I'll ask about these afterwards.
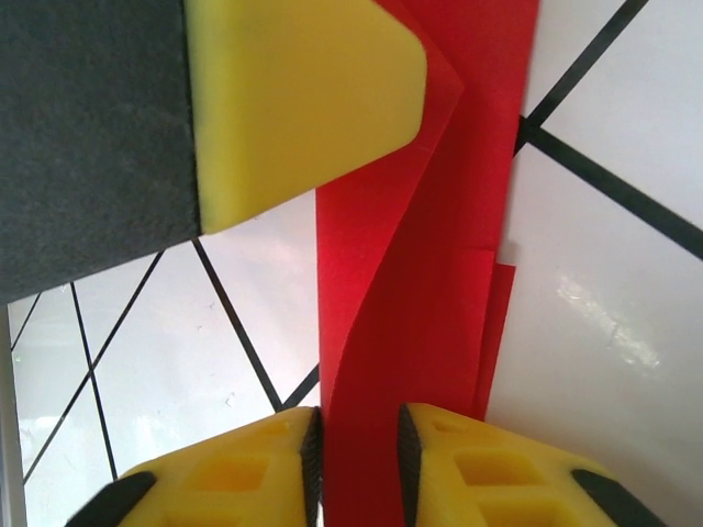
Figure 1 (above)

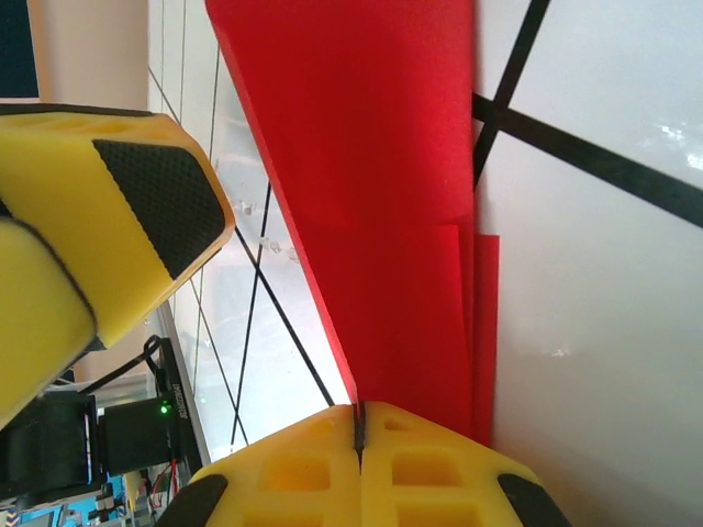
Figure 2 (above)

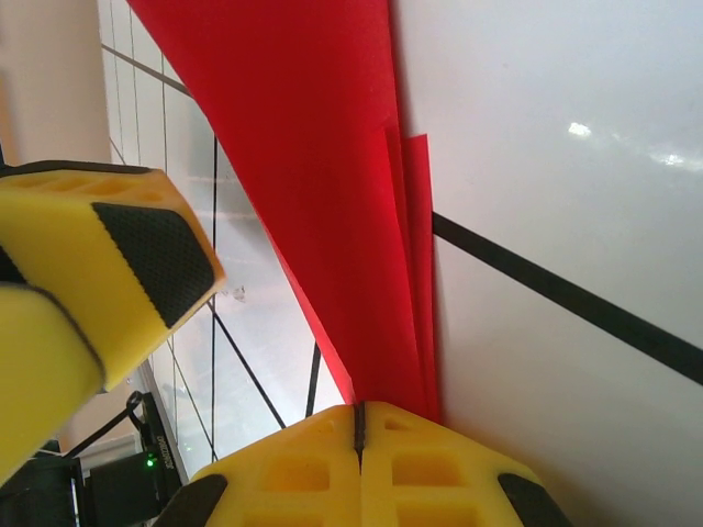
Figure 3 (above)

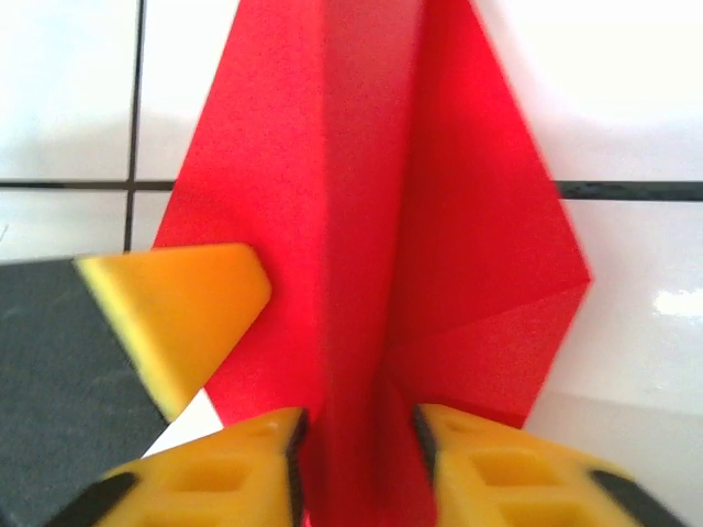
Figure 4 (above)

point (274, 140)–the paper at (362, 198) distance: 31 mm
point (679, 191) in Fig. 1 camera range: 76 mm
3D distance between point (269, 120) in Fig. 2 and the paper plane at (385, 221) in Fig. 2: 35 mm
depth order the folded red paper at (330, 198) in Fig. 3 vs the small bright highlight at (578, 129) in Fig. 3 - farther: The folded red paper
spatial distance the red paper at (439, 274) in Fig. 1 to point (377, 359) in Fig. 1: 24 mm
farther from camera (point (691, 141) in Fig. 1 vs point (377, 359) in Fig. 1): Point (377, 359) in Fig. 1
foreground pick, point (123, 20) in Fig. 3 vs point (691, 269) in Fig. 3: Point (691, 269) in Fig. 3
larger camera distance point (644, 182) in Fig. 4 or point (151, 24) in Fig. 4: Point (151, 24) in Fig. 4
